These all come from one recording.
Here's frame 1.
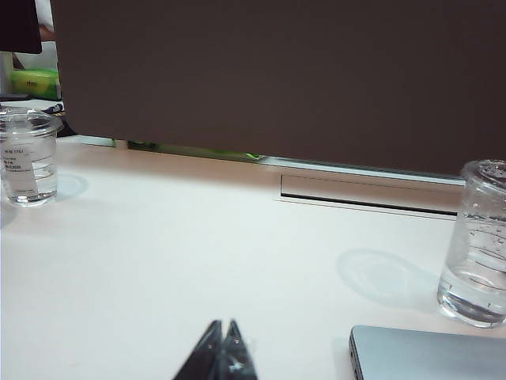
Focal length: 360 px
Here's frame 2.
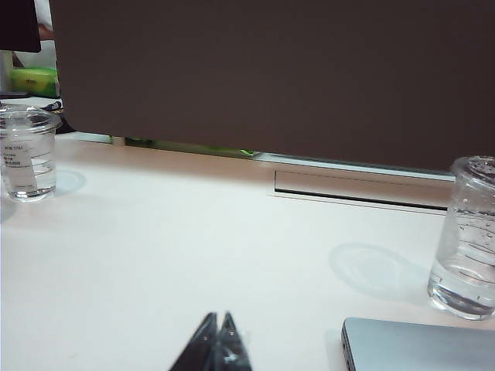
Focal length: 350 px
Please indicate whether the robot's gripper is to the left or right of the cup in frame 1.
Right.
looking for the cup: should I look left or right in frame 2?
Left.
